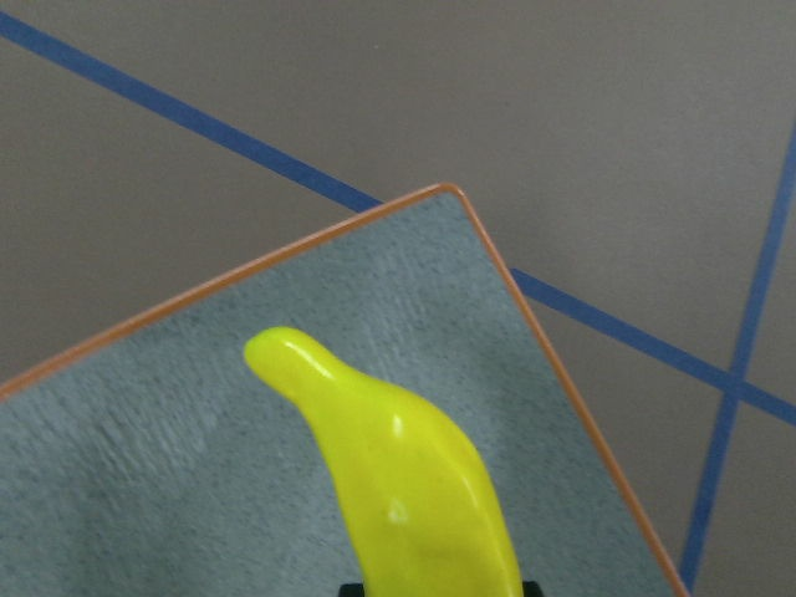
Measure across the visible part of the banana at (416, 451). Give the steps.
Physical span ≈ 3.5 cm
Endpoints: (337, 492), (459, 429)
Span in the image = √((459 - 337)² + (492 - 429)²) = 137 px
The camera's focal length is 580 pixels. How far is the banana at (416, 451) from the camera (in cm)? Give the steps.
Distance from the camera = focal length × physical span / span in the image = 580 × 3.5 / 137 = 14.8 cm
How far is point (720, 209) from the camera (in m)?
0.315
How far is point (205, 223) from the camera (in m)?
0.253
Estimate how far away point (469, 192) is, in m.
0.282
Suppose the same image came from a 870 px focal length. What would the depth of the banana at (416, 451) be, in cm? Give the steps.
Distance from the camera = focal length × physical span / span in the image = 870 × 3.5 / 137 = 22.2 cm
